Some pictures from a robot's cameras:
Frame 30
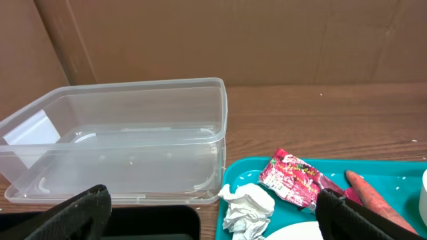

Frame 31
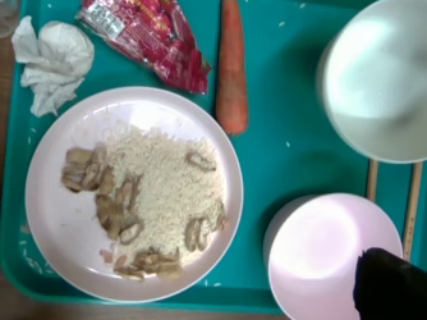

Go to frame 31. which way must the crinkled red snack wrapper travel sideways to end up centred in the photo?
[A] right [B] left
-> [A]
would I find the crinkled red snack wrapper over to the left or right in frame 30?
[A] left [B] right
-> [B]
